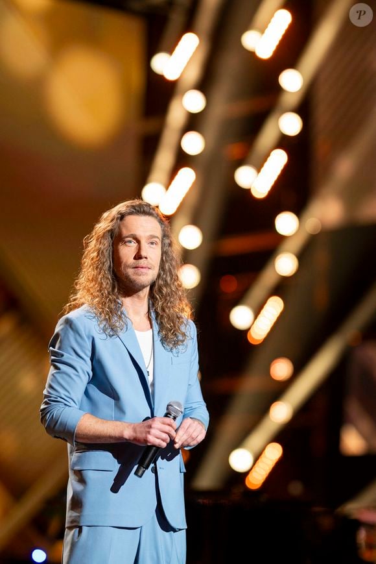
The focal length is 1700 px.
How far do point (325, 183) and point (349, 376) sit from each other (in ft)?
3.75

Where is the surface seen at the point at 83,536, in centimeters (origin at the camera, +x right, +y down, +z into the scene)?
(-20, 48, 320)

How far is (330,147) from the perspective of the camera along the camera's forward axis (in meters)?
10.1

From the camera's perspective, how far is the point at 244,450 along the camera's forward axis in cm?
1017

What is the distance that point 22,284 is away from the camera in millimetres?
9930

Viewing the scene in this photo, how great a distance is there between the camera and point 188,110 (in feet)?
35.4

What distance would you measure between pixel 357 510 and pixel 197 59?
4156 millimetres

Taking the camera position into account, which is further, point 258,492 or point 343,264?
point 343,264

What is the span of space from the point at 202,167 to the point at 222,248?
1.74 ft

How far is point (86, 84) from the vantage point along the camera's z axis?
10484 millimetres

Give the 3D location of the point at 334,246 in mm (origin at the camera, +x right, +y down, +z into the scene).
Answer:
(860, -209, 9984)

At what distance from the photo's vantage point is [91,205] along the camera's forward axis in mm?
10242

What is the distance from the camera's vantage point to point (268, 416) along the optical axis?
33.1ft

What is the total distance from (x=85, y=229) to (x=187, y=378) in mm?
6576

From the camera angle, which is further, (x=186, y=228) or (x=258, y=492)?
(x=186, y=228)

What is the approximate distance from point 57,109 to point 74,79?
241 mm

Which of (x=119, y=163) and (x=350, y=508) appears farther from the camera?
(x=119, y=163)

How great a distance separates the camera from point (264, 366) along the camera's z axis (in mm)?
10227

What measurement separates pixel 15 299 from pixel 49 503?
2.09 m

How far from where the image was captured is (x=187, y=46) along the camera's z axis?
10.9 meters

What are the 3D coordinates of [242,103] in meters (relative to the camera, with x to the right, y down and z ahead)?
(0.34, -1.12, 10.66)
